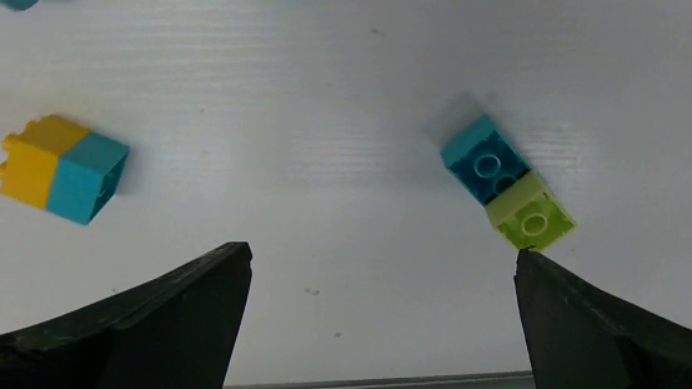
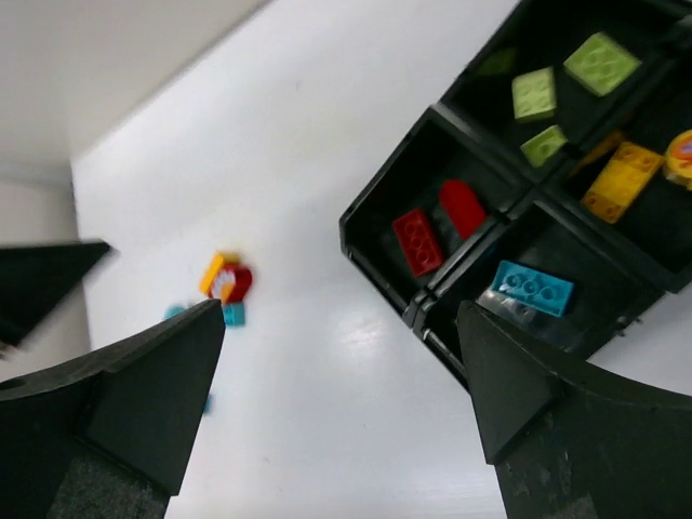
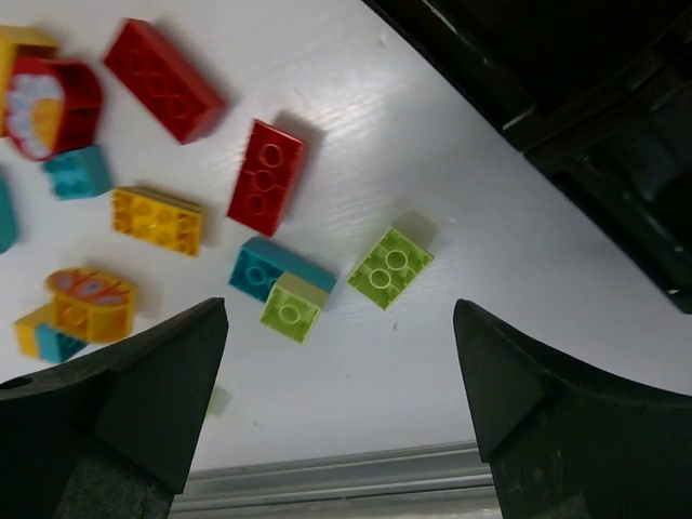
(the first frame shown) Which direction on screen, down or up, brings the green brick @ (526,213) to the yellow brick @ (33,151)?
up

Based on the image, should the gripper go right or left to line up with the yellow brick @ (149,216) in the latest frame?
left

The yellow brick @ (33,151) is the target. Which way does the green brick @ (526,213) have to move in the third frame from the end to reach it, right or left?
left

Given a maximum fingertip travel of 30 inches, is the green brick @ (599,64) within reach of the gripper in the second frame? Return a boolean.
true

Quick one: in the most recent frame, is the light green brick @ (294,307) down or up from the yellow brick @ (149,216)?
down

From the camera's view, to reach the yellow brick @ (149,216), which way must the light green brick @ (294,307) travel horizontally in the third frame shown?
left

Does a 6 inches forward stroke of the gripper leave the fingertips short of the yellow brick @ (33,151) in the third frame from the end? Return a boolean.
false

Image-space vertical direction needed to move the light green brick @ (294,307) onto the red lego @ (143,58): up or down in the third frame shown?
up

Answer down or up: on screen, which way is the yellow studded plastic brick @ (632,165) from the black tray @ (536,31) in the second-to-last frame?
down

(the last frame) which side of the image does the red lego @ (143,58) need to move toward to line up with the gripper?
right

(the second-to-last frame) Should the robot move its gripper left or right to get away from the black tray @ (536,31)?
left

